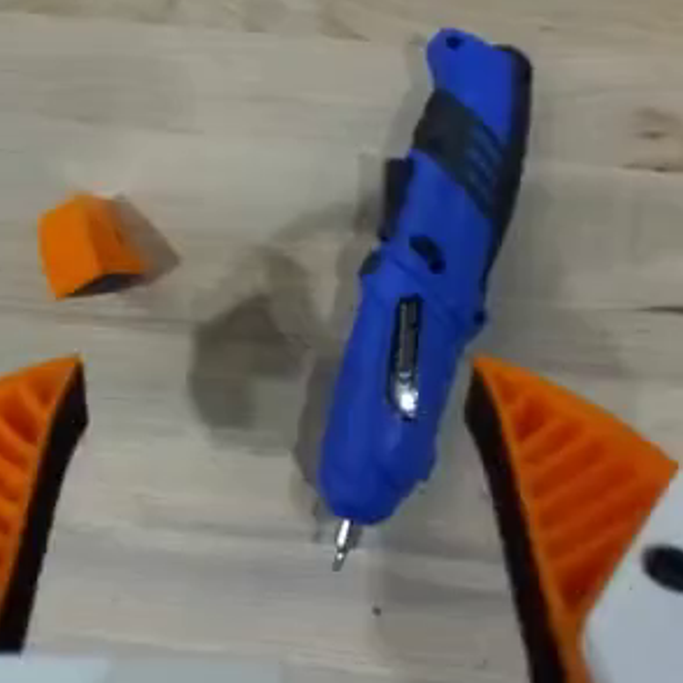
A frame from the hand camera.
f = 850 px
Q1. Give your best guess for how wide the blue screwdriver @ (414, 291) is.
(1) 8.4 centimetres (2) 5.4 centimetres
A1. 2

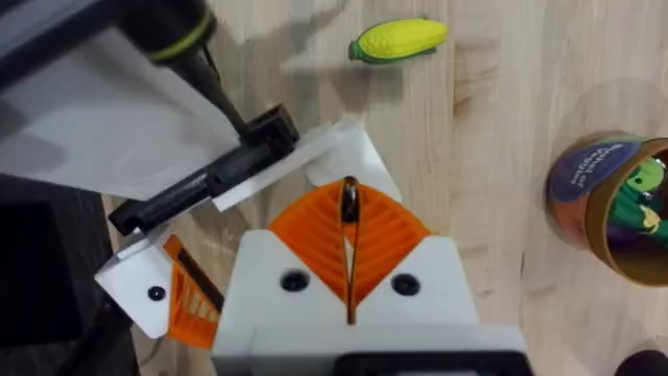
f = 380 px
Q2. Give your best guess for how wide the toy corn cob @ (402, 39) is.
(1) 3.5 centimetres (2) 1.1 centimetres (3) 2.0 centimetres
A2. 1

